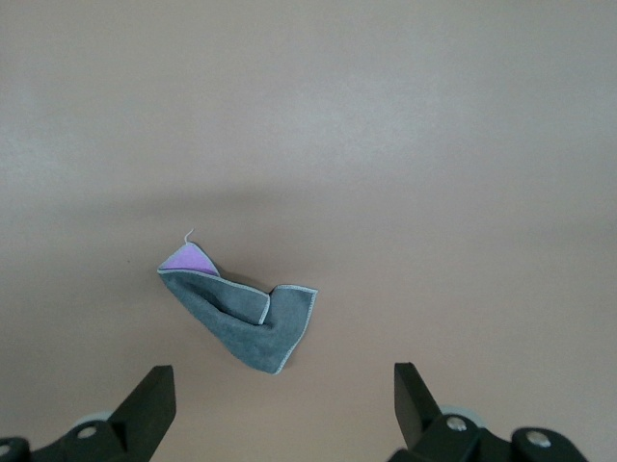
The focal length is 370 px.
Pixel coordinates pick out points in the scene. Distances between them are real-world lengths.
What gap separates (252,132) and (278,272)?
0.670 feet

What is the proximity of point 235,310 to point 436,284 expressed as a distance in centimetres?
30.2

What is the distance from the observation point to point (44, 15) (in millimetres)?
468

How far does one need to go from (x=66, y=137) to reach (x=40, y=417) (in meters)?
0.433

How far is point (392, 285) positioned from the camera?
0.563 metres

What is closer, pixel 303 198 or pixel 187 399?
pixel 303 198

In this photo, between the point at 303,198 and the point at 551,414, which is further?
the point at 551,414

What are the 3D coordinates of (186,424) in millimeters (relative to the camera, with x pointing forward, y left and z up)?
(595, 200, -310)

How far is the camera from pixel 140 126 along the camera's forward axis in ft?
1.642

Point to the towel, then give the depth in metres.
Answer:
(236, 313), 0.538 metres

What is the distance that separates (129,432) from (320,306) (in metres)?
0.461

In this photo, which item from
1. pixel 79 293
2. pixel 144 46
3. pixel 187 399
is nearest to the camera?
pixel 144 46

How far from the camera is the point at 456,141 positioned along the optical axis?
1.717ft

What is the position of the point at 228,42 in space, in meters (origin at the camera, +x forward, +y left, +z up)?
(0.485, 0.108, 0.248)

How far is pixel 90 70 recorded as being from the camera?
48.4cm

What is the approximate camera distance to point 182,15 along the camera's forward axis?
47.6 centimetres

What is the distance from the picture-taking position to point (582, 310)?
586 mm

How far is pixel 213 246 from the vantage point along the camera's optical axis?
54.1 centimetres
